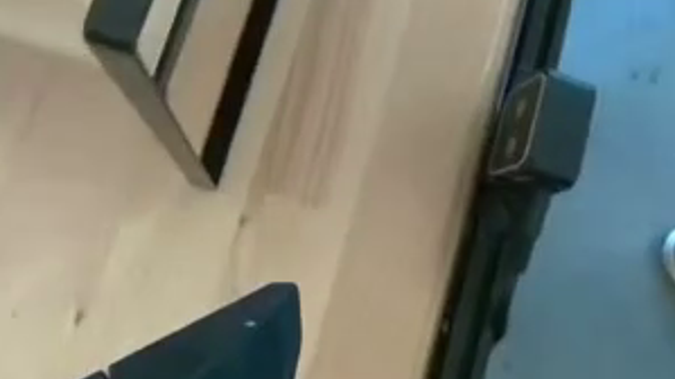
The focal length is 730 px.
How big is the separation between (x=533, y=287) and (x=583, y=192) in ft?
0.637

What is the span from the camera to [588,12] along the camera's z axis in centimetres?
130.1

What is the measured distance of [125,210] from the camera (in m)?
0.330

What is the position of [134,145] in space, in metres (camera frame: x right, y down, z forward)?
(-0.086, -0.019, 0.335)

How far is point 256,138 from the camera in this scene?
0.340 m

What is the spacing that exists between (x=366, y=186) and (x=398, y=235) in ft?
0.089

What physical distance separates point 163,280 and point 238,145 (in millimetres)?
67

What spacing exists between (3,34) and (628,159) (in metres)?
1.214

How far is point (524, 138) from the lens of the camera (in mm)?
299

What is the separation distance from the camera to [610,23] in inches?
51.21

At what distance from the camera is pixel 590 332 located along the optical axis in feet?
3.796

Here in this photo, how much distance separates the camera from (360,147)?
0.344 m

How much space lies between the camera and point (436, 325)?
1.099 ft

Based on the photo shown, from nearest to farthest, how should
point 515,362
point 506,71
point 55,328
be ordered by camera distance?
point 55,328
point 506,71
point 515,362

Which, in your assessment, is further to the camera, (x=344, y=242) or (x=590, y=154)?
(x=590, y=154)

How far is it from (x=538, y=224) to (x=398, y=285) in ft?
0.235

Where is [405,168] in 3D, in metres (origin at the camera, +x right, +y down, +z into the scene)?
(0.033, -0.010, 0.345)

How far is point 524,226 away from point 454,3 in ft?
0.409

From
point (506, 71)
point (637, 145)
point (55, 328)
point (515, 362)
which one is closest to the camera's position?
point (55, 328)

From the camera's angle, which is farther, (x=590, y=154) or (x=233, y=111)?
(x=590, y=154)

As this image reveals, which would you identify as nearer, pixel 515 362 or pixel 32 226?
pixel 32 226

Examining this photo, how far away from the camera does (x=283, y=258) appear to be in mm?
332

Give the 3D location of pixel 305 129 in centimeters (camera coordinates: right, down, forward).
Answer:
(-1.3, -2.8, 34.3)
